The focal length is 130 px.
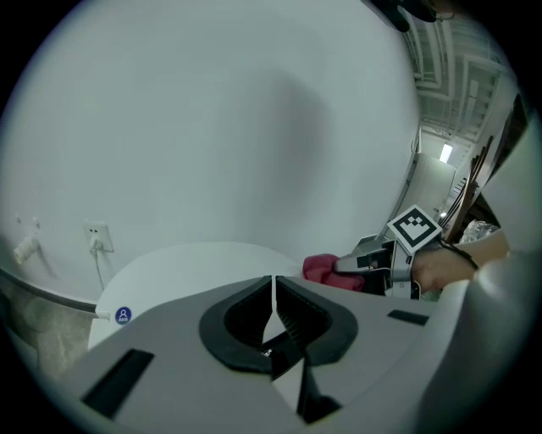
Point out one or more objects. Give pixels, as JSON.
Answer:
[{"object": "wall socket", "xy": [98, 230]}]

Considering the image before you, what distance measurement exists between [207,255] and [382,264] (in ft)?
0.950

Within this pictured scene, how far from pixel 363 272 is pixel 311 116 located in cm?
39.8

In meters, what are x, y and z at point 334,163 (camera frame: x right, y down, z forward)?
(0.223, -0.185, 0.400)

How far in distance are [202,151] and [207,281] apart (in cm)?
24.4

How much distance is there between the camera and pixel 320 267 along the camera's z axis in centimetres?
23.4

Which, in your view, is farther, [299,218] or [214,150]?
[299,218]

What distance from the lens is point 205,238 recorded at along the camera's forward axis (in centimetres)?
31.6

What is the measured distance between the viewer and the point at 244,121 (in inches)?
9.43

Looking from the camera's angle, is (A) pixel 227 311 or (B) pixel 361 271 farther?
(B) pixel 361 271

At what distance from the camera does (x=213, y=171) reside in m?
0.261

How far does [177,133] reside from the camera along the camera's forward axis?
19.1 cm

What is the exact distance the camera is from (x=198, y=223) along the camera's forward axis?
29.4 cm

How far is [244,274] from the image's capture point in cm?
19.1

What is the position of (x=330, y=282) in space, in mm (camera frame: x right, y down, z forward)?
(113, 125, 212)

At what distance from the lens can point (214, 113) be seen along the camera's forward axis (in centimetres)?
20.5

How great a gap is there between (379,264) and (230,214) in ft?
1.085
